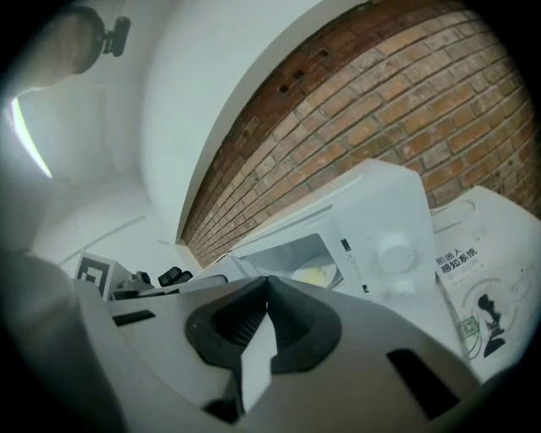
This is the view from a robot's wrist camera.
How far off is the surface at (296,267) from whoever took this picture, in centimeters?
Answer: approximately 45.9 centimeters
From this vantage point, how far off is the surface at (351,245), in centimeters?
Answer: approximately 15.4 centimeters
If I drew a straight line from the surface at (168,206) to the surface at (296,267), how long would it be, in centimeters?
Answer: approximately 139.3 centimeters
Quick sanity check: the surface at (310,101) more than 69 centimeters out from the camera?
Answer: no
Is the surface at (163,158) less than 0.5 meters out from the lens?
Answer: no
